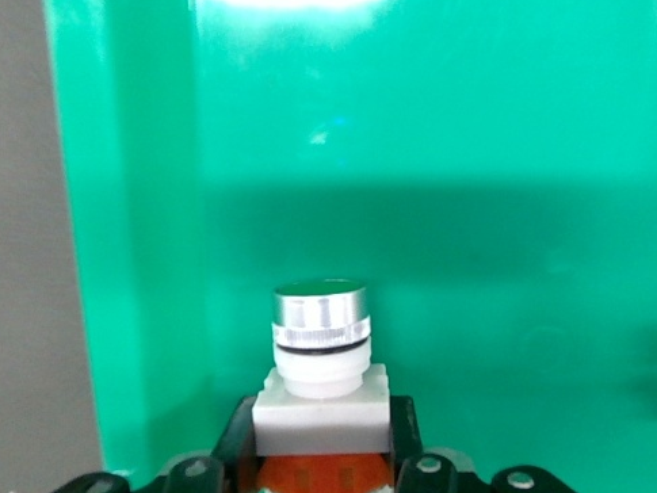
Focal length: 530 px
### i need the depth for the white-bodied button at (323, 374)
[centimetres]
13.9 cm

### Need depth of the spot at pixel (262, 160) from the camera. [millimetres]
154 mm

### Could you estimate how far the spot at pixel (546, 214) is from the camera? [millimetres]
154 mm

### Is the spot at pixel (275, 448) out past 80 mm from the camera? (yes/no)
yes

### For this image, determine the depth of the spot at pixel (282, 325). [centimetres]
14.2 cm

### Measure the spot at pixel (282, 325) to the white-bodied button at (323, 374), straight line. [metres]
0.017 m

